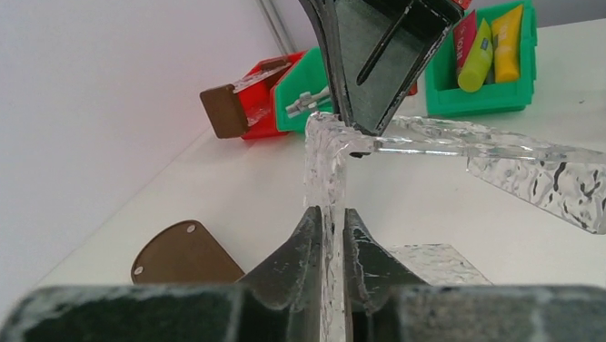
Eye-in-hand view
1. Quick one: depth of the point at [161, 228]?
23.5 in
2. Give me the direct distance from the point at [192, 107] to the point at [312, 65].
10.7 in
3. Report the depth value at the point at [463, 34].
20.7 in
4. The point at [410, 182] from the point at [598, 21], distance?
15.9 in
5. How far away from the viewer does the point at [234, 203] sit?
22.1 in
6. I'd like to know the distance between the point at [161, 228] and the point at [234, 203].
4.9 in
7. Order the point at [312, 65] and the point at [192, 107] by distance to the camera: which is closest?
The point at [312, 65]
